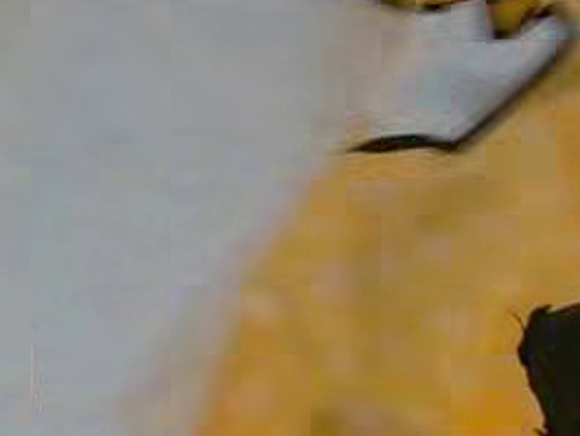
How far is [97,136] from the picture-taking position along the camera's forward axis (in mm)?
386

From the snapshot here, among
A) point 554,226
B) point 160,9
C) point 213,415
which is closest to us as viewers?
point 213,415

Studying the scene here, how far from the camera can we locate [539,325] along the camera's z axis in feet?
0.37

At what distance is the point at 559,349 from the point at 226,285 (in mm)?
224

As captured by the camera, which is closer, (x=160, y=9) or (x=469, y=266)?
(x=469, y=266)

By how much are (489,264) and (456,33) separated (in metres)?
0.11

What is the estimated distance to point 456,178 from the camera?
32.3cm

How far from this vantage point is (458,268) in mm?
295

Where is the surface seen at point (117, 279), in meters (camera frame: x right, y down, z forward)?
(-0.063, 0.023, 0.318)

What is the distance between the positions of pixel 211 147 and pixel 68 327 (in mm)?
118

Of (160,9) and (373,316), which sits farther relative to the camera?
(160,9)

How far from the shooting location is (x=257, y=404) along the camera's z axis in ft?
0.78

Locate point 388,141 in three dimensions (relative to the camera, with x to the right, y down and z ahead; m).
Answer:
(0.035, -0.027, 0.333)

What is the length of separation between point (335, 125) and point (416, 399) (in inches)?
7.00

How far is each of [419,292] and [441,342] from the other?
2.0 centimetres

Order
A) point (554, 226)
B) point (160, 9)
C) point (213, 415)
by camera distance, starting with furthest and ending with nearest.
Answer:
1. point (160, 9)
2. point (554, 226)
3. point (213, 415)

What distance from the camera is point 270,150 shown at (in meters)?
0.39

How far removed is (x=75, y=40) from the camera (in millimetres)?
451

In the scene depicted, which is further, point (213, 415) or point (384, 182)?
point (384, 182)

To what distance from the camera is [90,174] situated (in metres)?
0.36

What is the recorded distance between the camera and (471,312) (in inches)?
11.12

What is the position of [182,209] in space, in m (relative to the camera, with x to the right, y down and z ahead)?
(-0.043, -0.003, 0.352)

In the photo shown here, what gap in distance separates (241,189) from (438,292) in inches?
4.27
